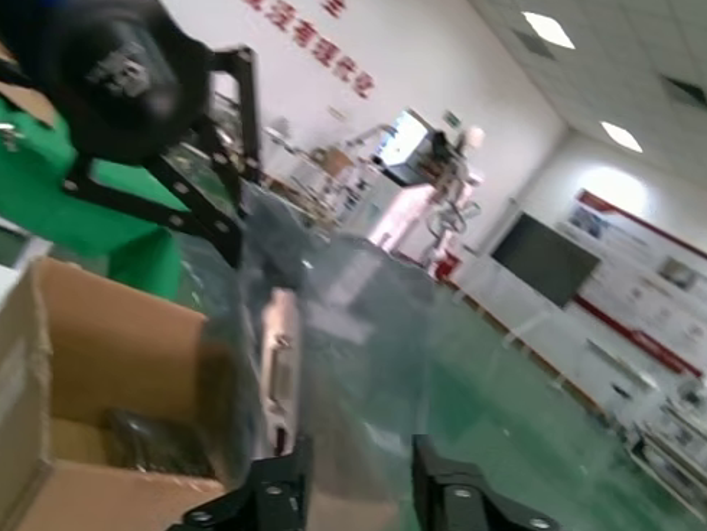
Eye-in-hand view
Camera-to-spot at pixel x=645, y=417 range?
Answer: Approximately 6.41m.
Depth reading at the spot at pixel x=670, y=207?
Answer: Approximately 7.27m.
Let me know the depth of the spot at pixel x=566, y=208.
Answer: Approximately 7.91m.
The spot at pixel x=525, y=448 closer than the spot at pixel x=701, y=227? Return a boolean.
Answer: True
depth of the spot at pixel x=359, y=152
Answer: Approximately 7.19m.
Report the depth value at the spot at pixel x=523, y=248.
Answer: Approximately 7.85m.
Find the distance between the spot at pixel x=566, y=208 and the spot at pixel x=645, y=417.
Answer: Approximately 2.91m.
